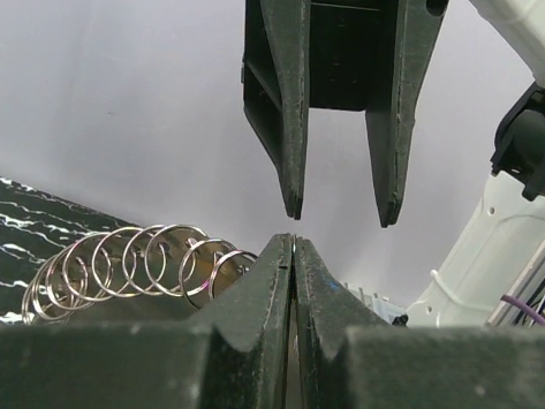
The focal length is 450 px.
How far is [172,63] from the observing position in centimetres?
64.9

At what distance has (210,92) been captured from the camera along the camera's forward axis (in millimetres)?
662

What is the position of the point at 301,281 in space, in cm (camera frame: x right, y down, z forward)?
(0.7, 1.7, 10.1)

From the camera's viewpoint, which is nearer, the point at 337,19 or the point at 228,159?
the point at 337,19

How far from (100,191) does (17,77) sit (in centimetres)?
20.5

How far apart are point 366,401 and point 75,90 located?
2.412 feet

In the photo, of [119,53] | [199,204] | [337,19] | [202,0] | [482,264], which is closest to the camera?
[337,19]

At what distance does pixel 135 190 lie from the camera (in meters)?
0.739

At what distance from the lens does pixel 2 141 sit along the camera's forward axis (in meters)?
0.722

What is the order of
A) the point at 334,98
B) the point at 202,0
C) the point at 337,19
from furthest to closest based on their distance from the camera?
1. the point at 202,0
2. the point at 334,98
3. the point at 337,19

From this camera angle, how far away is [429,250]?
76.0cm

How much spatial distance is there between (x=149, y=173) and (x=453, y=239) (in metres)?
0.510

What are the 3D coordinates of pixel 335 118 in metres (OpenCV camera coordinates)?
(0.096, -0.130, 0.671)

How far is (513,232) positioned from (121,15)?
564mm

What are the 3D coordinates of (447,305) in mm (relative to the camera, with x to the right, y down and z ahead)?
(175, 101, 444)

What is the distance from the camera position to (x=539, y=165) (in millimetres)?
370

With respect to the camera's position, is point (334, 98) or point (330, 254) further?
point (330, 254)

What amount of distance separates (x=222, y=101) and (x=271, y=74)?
0.499 metres

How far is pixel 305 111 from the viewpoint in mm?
157

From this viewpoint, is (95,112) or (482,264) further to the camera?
(95,112)

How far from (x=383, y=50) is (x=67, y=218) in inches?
24.47

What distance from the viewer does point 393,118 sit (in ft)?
0.512

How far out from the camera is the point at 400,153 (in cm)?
15.4
